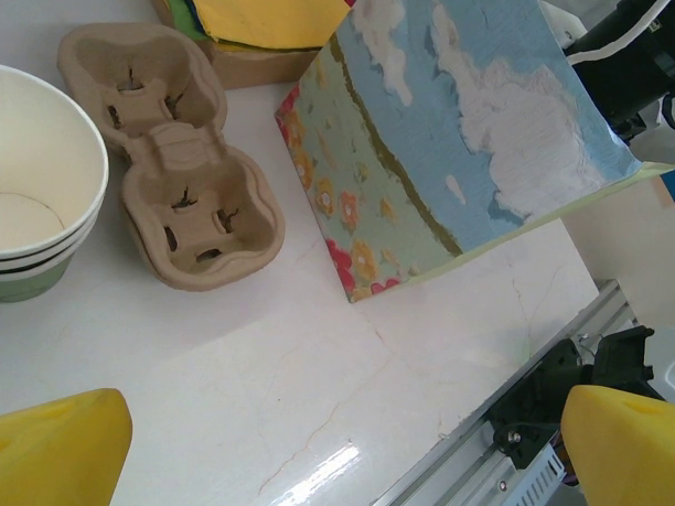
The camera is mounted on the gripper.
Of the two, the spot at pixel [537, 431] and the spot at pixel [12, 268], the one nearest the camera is the spot at pixel [12, 268].
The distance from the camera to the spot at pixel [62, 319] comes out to 0.290m.
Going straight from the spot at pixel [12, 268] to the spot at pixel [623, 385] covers 0.477m.
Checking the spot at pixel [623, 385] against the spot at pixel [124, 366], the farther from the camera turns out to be the spot at pixel [623, 385].
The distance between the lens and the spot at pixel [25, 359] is 0.273m.
